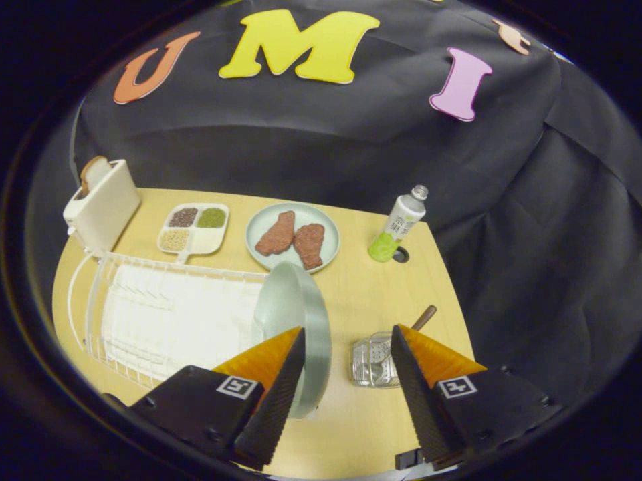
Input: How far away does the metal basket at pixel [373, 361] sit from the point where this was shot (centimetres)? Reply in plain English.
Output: It's 25.6 centimetres away.
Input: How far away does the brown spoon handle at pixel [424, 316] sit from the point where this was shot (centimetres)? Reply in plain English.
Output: It's 23.6 centimetres away.
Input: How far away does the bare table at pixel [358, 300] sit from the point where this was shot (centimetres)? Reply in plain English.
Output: It's 39.8 centimetres away.
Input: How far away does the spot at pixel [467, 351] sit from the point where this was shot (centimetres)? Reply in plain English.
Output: It's 32.7 centimetres away.
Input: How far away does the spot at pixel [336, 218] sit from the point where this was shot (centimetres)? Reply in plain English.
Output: It's 56.1 centimetres away.
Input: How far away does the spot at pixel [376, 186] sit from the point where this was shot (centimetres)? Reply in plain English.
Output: It's 62.7 centimetres away.
